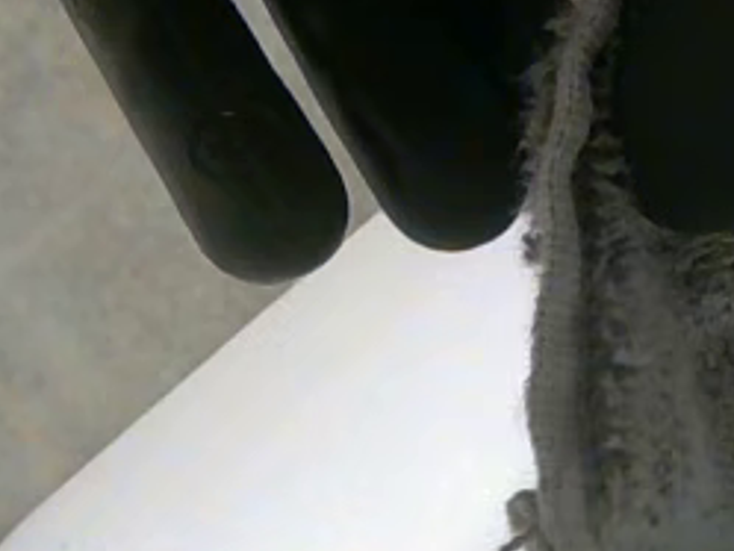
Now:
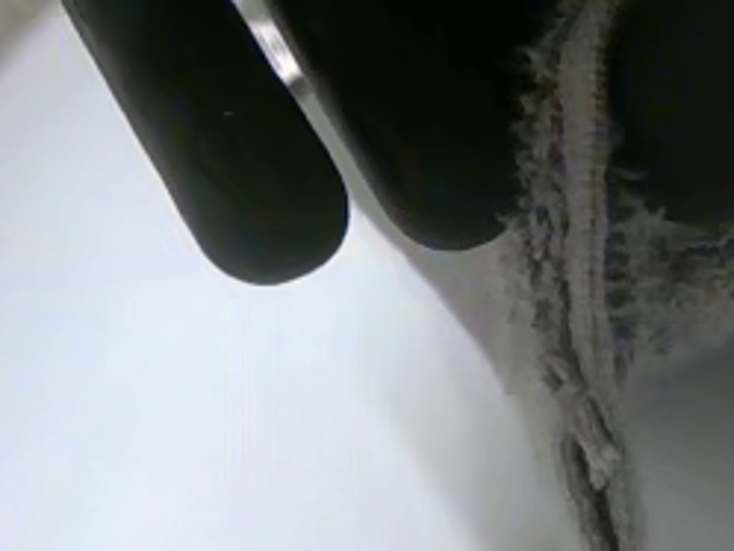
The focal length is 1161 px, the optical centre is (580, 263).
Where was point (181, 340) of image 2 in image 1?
out of view
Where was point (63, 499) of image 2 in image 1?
out of view
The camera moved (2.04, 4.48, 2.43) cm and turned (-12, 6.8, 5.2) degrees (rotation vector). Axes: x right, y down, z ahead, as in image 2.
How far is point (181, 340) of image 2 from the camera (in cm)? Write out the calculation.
Same point in image 1: out of view, so can't triangulate
Estimated depth ≈ 35.1 cm
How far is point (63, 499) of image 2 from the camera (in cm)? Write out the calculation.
Same point in image 1: out of view, so can't triangulate
Estimated depth ≈ 33.8 cm
